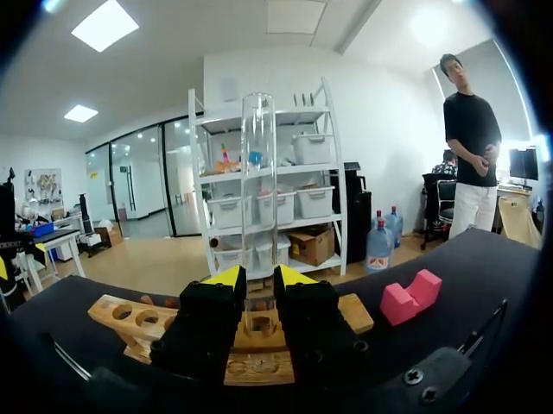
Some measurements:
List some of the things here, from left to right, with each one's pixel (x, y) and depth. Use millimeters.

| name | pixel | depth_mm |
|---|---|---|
| white metal shelf | [212, 232] | 1358 |
| white metal shelf | [213, 178] | 1326 |
| white plastic bin | [225, 260] | 1422 |
| white plastic bin | [226, 211] | 1343 |
| white metal shelf | [228, 121] | 1395 |
| white plastic bin | [263, 249] | 100 |
| white plastic bin | [309, 149] | 1330 |
| brown cardboard box | [313, 246] | 1396 |
| white plastic bin | [314, 202] | 1344 |
| white metal shelf | [335, 260] | 1474 |
| blue water jug | [379, 247] | 1286 |
| blue water jug | [395, 222] | 1624 |
| pink foam block | [397, 304] | 140 |

